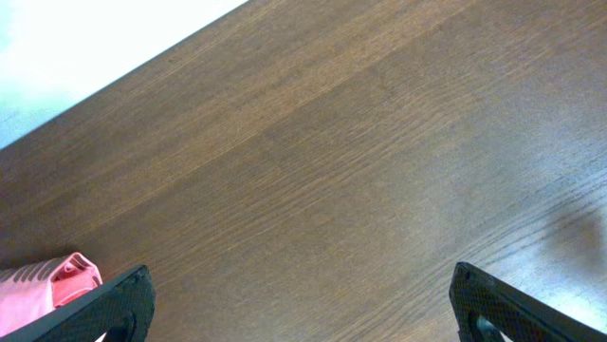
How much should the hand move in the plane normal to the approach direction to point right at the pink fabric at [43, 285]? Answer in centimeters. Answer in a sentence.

To line the gripper up with the pink fabric at [43, 285] in its own frame, it should move 26.5 cm left and 16.8 cm down.

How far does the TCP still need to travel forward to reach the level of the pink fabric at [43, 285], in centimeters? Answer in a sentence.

Along the gripper's pointing direction, the pink fabric at [43, 285] lies ahead of the fingertips by 15.5 cm.

